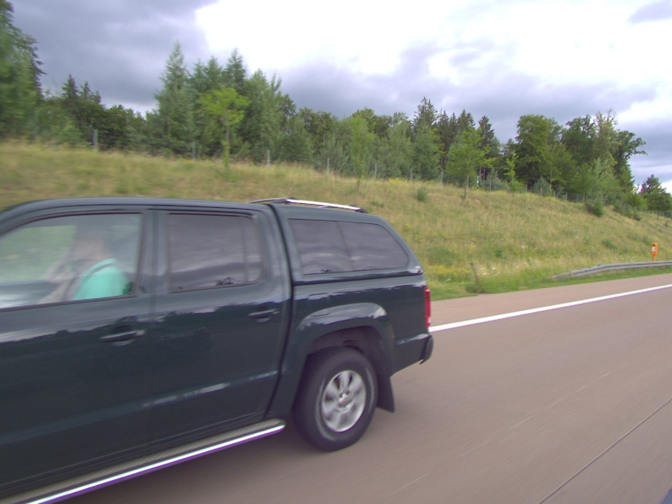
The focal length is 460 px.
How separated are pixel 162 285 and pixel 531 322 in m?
8.25

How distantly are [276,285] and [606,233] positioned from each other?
5152cm

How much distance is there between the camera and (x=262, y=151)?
3412cm

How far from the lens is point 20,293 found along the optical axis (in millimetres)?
2322

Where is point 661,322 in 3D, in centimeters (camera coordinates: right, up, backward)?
(650, -135, -916)

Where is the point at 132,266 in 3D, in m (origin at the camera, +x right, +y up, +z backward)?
(-1.13, -0.08, -2.52)

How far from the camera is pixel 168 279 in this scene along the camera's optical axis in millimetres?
2620

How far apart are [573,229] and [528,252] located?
53.2ft

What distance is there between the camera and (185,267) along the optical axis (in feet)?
8.86

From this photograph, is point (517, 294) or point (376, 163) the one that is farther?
point (376, 163)

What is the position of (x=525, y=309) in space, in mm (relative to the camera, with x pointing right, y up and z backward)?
(4557, -1337, -10994)

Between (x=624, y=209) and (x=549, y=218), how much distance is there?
42.3 metres

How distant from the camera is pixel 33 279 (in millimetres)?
2868

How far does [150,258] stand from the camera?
2.57 meters

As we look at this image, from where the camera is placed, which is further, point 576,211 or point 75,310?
point 576,211

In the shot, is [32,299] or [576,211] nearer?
[32,299]

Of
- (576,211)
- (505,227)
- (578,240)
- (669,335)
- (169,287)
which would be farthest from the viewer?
(576,211)

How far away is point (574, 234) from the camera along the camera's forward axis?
39.7m

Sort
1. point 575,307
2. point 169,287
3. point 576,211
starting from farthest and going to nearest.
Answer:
point 576,211, point 575,307, point 169,287

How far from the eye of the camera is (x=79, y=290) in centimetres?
237

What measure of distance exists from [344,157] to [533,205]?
20641mm

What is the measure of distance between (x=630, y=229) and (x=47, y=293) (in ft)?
214

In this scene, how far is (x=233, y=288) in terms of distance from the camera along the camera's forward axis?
2.81 metres
